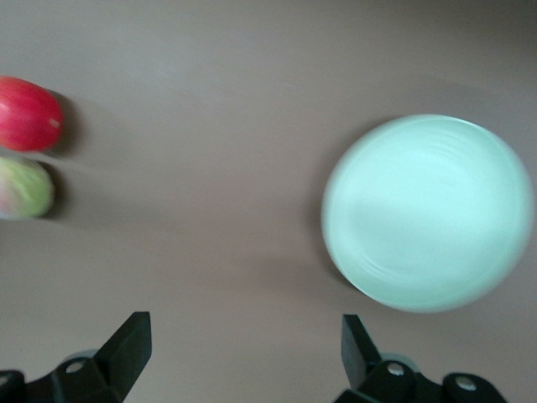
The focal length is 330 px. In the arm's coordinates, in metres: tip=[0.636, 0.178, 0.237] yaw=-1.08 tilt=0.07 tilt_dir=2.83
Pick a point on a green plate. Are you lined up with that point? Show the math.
Green plate: pixel (428, 203)
Spot straight below the gripper: (269, 219)
Gap right in the image ~ 0.189 m
Gap up in the image ~ 0.020 m
Image right, in the arm's axes = (cos(yaw), sin(yaw)) = (cos(-1.08), sin(-1.08)) = (0.471, -0.882)
Image up, in the arm's axes = (-sin(yaw), cos(yaw)) = (0.882, 0.471)
Move = gap right * image right + gap up * image up = 0.189 * (0.471, -0.882) + 0.020 * (0.882, 0.471) = (0.107, -0.157) m
Goal = tip + move = (0.636, 0.178) + (0.107, -0.157) = (0.743, 0.021) m
Length of the move = sqrt(0.107**2 + (-0.157)**2) = 0.190 m
Lined up (within 0.02 m)? 0.190 >= 0.02, so no
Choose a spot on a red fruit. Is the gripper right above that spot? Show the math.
Red fruit: pixel (30, 112)
Spot straight below the gripper: (269, 219)
Gap right in the image ~ -0.243 m
Gap up in the image ~ 0.125 m
Image right, in the arm's axes = (cos(yaw), sin(yaw)) = (cos(-1.08), sin(-1.08)) = (0.471, -0.882)
Image up, in the arm's axes = (-sin(yaw), cos(yaw)) = (0.882, 0.471)
Move = gap right * image right + gap up * image up = -0.243 * (0.471, -0.882) + 0.125 * (0.882, 0.471) = (-0.004, 0.273) m
Goal = tip + move = (0.636, 0.178) + (-0.004, 0.273) = (0.632, 0.451) m
Length of the move = sqrt((-0.004)**2 + 0.273**2) = 0.273 m
Lined up (within 0.02 m)? 0.273 >= 0.02, so no
